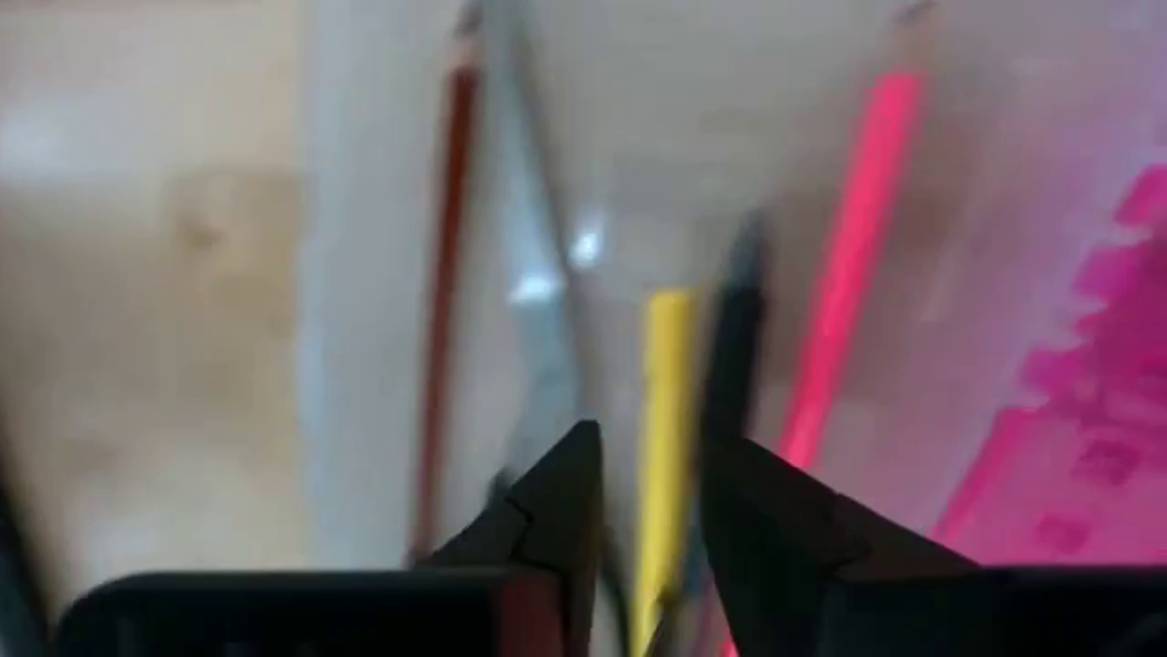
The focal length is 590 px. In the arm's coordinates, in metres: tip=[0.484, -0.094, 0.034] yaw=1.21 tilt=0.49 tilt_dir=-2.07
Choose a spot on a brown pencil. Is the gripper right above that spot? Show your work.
Brown pencil: pixel (464, 66)
Where the gripper would land: (682, 398)
Gap right in the picture ≈ -0.058 m
Gap up in the picture ≈ 0.071 m
Picture right, in the arm's axes = (cos(yaw), sin(yaw)) = (cos(1.21), sin(1.21)) = (0.353, 0.936)
Picture up, in the arm's axes = (-sin(yaw), cos(yaw)) = (-0.936, 0.353)
Move = gap right × picture right + gap up × picture up = -0.058 × (0.353, 0.936) + 0.071 × (-0.936, 0.353) = (-0.087, -0.029) m
Goal = tip + move = (0.484, -0.094) + (-0.087, -0.029) = (0.397, -0.123) m
Distance to move = √((-0.087)² + (-0.029)²) = 0.092 m
Lined up (within 0.02 m)? 0.092 ≥ 0.02, so no
